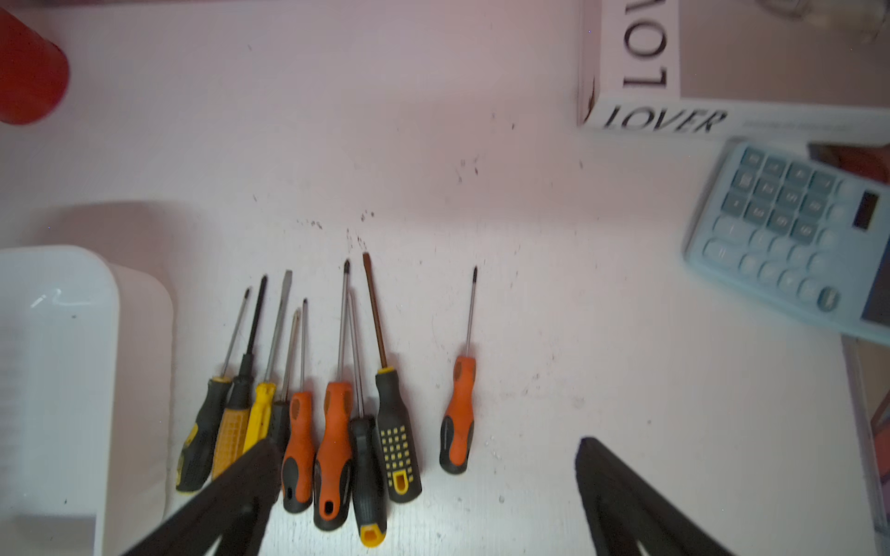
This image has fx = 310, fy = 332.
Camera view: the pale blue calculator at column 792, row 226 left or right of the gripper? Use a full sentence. The side of the gripper that the pale blue calculator at column 792, row 226 is on is the right.
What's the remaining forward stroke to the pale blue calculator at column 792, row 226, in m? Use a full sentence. The axial distance from the jaws to the pale blue calculator at column 792, row 226 is 0.183m.
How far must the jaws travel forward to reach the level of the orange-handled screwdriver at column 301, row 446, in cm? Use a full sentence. The approach-axis offset between the TCP and the orange-handled screwdriver at column 301, row 446 is 10.0cm.
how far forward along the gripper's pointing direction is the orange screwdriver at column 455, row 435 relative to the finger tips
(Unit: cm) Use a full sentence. Moving straight along its axis, the tool tip reaches the level of the orange screwdriver at column 455, row 435 after 10.2cm.
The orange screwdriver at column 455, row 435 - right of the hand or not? Yes
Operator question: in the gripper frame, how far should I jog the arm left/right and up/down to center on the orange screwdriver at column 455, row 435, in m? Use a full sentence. The alignment correction needed for the orange screwdriver at column 455, row 435 in the gripper's frame is 0.016m right and 0.121m down.
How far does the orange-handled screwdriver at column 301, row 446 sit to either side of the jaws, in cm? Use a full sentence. To line the gripper up with the orange-handled screwdriver at column 301, row 446, it needs to move 10.5cm left.
